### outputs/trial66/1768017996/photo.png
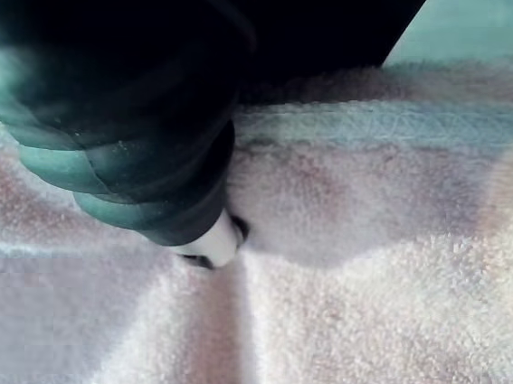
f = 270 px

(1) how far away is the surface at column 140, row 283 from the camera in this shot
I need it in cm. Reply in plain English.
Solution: Somewhere near 9.3 centimetres.
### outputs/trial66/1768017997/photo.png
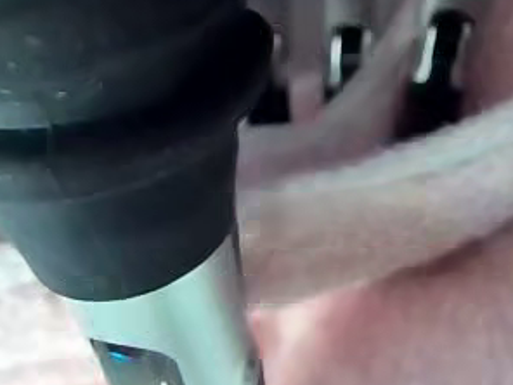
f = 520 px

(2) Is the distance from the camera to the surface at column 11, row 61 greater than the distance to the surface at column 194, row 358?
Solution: no
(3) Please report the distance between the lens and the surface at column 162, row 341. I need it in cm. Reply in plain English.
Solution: About 8.0 centimetres from the camera.
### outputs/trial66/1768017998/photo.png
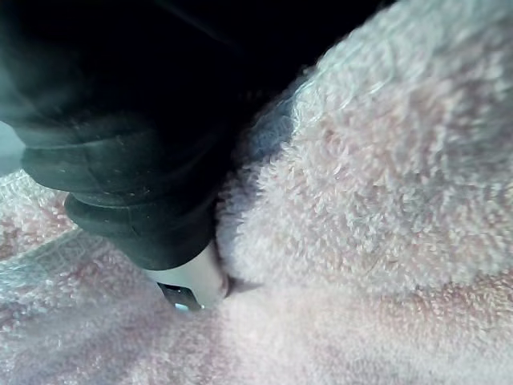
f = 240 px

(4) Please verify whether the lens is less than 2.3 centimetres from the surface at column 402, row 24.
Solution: no
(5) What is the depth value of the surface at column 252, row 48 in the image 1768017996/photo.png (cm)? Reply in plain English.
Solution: The camera is 5.8 centimetres from the surface at column 252, row 48 in the image 1768017996/photo.png.
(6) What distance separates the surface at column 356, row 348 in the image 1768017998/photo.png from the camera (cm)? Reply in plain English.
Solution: That's 10.1 centimetres.
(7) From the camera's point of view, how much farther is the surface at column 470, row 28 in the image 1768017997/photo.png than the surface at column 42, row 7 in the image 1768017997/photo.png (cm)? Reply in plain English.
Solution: Something like 5.1 centimetres.
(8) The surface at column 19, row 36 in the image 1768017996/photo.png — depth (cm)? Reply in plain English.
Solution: That's 3.5 centimetres.
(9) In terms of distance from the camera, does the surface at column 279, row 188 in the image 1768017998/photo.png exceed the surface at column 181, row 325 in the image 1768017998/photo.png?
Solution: no
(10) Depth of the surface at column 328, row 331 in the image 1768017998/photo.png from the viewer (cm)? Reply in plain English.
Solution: It's about 10.4 centimetres away.
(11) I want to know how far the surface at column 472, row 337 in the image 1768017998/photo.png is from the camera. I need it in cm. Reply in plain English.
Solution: 8.3 centimetres or so.
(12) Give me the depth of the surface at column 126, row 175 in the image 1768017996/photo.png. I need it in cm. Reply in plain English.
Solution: It's 5.3 centimetres away.
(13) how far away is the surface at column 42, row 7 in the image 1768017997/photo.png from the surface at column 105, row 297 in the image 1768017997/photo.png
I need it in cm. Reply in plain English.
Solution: Best guess: 3.5 centimetres.
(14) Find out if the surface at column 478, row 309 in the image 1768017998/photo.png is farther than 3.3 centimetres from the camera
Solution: yes
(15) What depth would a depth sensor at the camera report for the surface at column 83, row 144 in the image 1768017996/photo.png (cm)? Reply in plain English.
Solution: Looks like 5.0 centimetres.
